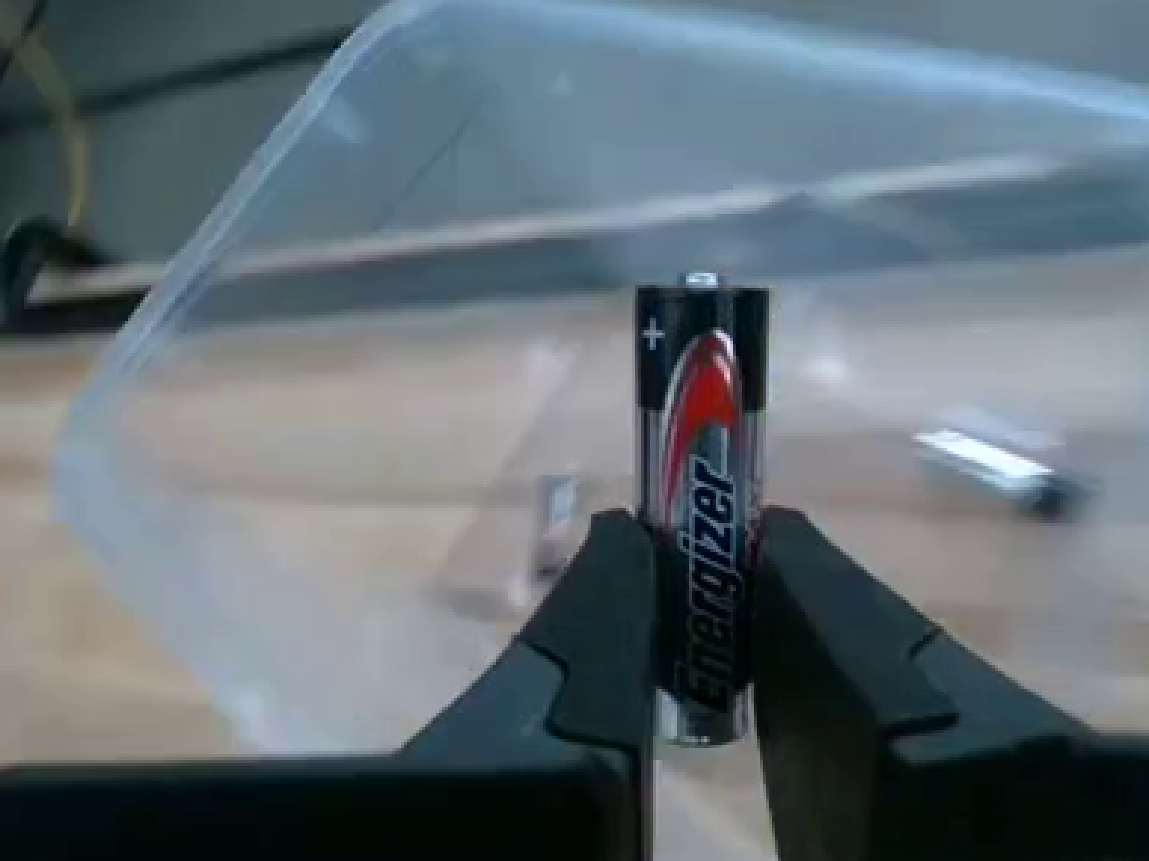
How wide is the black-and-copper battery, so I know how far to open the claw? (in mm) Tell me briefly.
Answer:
Measured across, the black-and-copper battery comes to 12 millimetres.
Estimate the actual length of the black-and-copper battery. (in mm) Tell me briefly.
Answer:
At full length, the black-and-copper battery measures close to 46 millimetres.
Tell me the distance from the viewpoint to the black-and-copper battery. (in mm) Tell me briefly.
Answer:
The camera sees the black-and-copper battery at a depth of 95 millimetres.
